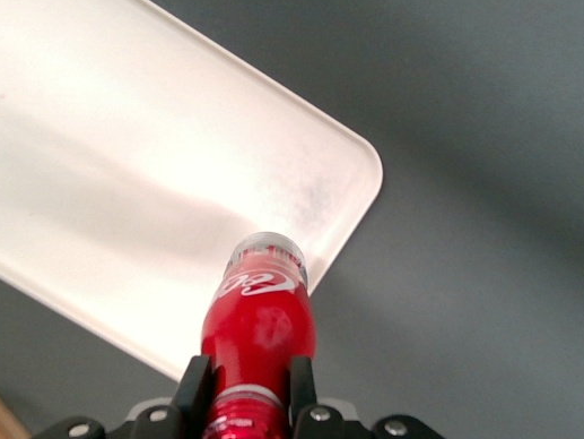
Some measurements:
Depth check: is the coke bottle at (x=255, y=327) in front of point (x=260, y=17) from the camera's point of view? Yes or no?
yes
Estimate the camera's range to point (x=541, y=421). A rough figure will do.
It's about 16 inches away.
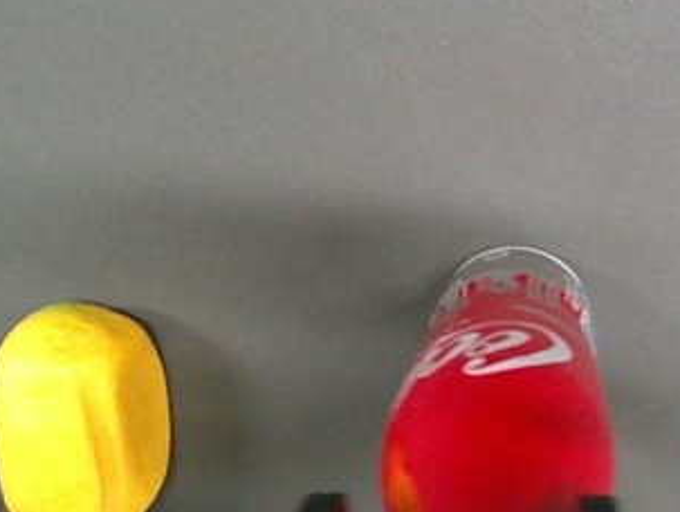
Depth check: is point (x=479, y=77) in front of the coke bottle at (x=494, y=454) from the camera's point of view? Yes or no?
no
Estimate the camera's range to point (x=465, y=398). A rough figure will do.
It's about 6 inches away.
